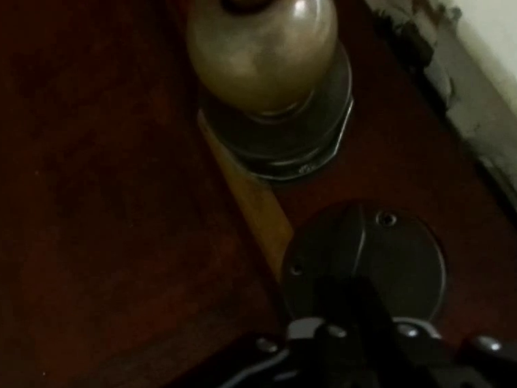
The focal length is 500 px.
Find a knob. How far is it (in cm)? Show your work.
Pixel: (260, 41)
Opposite edges: (189, 57), (332, 57)
Span in the image = 332 − 189 = 143 px
True span ≈ 5.0 cm
Distance = focal length × true span / span in the image = 500 × 5.0 / 143 = 17.5 cm
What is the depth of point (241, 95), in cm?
17.7
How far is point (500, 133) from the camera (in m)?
0.19
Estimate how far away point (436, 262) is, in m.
0.19
